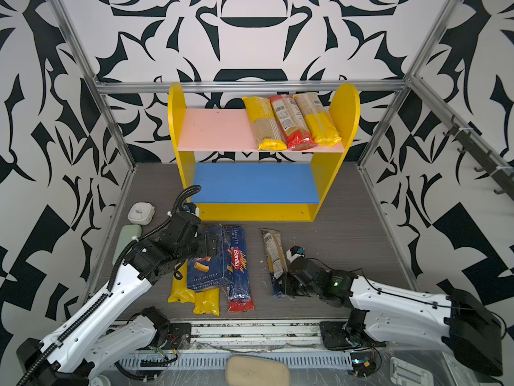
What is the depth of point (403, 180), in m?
0.977
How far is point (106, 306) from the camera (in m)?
0.433
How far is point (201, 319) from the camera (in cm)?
78.6
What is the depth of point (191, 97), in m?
0.986
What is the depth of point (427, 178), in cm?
85.6
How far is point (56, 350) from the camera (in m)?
0.389
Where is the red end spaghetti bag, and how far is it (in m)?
(292, 123), 0.729 m
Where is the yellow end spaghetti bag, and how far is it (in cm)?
(323, 129), 71.9 cm
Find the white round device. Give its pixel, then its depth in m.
(140, 213), 1.001 m
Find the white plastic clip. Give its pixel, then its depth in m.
(402, 373), 0.677 m
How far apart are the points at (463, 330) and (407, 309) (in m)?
0.085
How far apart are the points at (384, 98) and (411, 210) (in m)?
0.465
